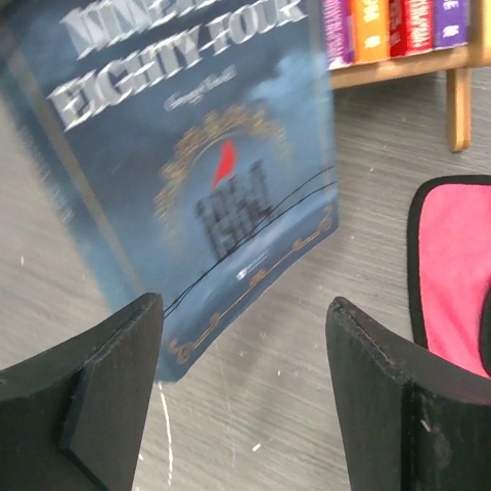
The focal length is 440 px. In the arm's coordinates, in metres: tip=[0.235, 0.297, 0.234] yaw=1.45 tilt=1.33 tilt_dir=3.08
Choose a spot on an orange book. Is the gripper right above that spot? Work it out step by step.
Orange book: pixel (365, 50)
Going straight down, the gripper lands at: (311, 394)
Gap right in the picture ≈ 0.064 m
Gap up in the picture ≈ 0.211 m
Picture right, in the arm's axes = (cos(yaw), sin(yaw)) = (cos(1.45), sin(1.45)) = (0.121, 0.993)
Picture up, in the arm's axes = (-sin(yaw), cos(yaw)) = (-0.993, 0.121)
Move = gap right × picture right + gap up × picture up = 0.064 × (0.121, 0.993) + 0.211 × (-0.993, 0.121) = (-0.202, 0.089) m
New position = tip + move = (0.235, 0.297) + (-0.202, 0.089) = (0.033, 0.386) m
Length of the move = √((-0.202)² + 0.089²) = 0.221 m
Lined up (within 0.02 m)? 0.221 ≥ 0.02, so no
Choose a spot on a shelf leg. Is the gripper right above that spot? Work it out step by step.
Shelf leg: pixel (458, 77)
Going straight down, the gripper lands at: (311, 394)
Gap right in the picture ≈ 0.140 m
Gap up in the picture ≈ 0.234 m
Picture right, in the arm's axes = (cos(yaw), sin(yaw)) = (cos(1.45), sin(1.45)) = (0.121, 0.993)
Picture up, in the arm's axes = (-sin(yaw), cos(yaw)) = (-0.993, 0.121)
Move = gap right × picture right + gap up × picture up = 0.140 × (0.121, 0.993) + 0.234 × (-0.993, 0.121) = (-0.215, 0.167) m
New position = tip + move = (0.235, 0.297) + (-0.215, 0.167) = (0.020, 0.464) m
Length of the move = √((-0.215)² + 0.167²) = 0.272 m
Lined up (within 0.02 m)? 0.272 ≥ 0.02, so no
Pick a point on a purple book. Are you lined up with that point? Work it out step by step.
Purple book: pixel (449, 28)
Going straight down, the gripper lands at: (311, 394)
Gap right in the picture ≈ 0.121 m
Gap up in the picture ≈ 0.217 m
Picture right, in the arm's axes = (cos(yaw), sin(yaw)) = (cos(1.45), sin(1.45)) = (0.121, 0.993)
Picture up, in the arm's axes = (-sin(yaw), cos(yaw)) = (-0.993, 0.121)
Move = gap right × picture right + gap up × picture up = 0.121 × (0.121, 0.993) + 0.217 × (-0.993, 0.121) = (-0.201, 0.146) m
New position = tip + move = (0.235, 0.297) + (-0.201, 0.146) = (0.034, 0.443) m
Length of the move = √((-0.201)² + 0.146²) = 0.248 m
Lined up (within 0.02 m)? 0.248 ≥ 0.02, so no
